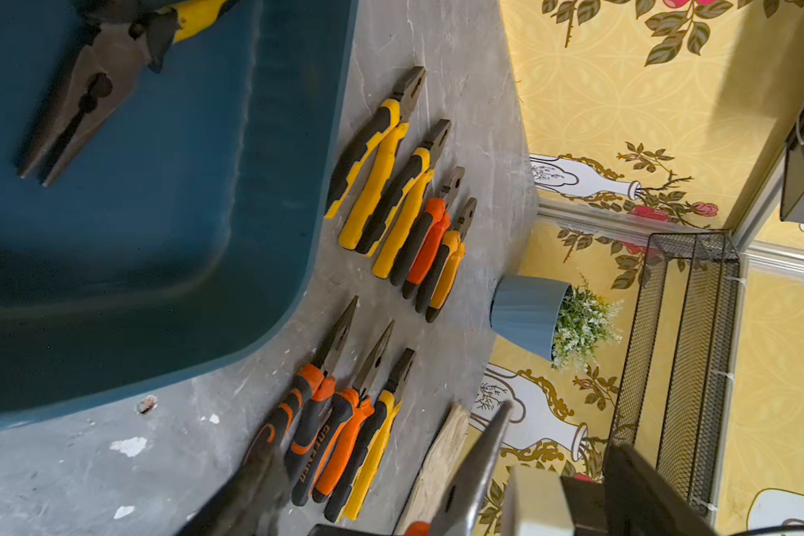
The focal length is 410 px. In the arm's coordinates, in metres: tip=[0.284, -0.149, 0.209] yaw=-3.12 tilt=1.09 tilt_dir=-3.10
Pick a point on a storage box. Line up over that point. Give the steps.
Storage box: at (205, 234)
Going straight down, the gripper lands at: (41, 262)
Gap right in the image ≈ 0.071 m
Gap up in the image ≈ -0.017 m (as if seen from straight overhead; perspective puts the point's pixel above the landing spot)
Image right, in the arm's axes = (cos(yaw), sin(yaw)) = (cos(-3.12), sin(-3.12)) = (-1.000, -0.022)
Image up, in the arm's axes = (-sin(yaw), cos(yaw)) = (0.022, -1.000)
Move = gap right · image right + gap up · image up = 0.071 · (-1.000, -0.022) + (-0.017) · (0.022, -1.000) = (-0.071, 0.015) m
Target = tip + move = (0.284, -0.149) + (-0.071, 0.015) = (0.213, -0.134) m
Distance to move = √((-0.071)² + 0.015²) = 0.073 m
Lined up before moving (within 0.02 m)? 0.073 ≥ 0.02, so no
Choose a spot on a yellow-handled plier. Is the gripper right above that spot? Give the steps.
Yellow-handled plier: at (123, 37)
Going straight down, the gripper lands at: (41, 262)
Gap right in the image ≈ 0.052 m
Gap up in the image ≈ 0.082 m
Image right, in the arm's axes = (cos(yaw), sin(yaw)) = (cos(-3.12), sin(-3.12)) = (-1.000, -0.022)
Image up, in the arm's axes = (-sin(yaw), cos(yaw)) = (0.022, -1.000)
Move = gap right · image right + gap up · image up = 0.052 · (-1.000, -0.022) + 0.082 · (0.022, -1.000) = (-0.050, -0.083) m
Target = tip + move = (0.284, -0.149) + (-0.050, -0.083) = (0.234, -0.232) m
Distance to move = √((-0.050)² + (-0.083)²) = 0.097 m
Lined up (within 0.02 m)? 0.097 ≥ 0.02, so no
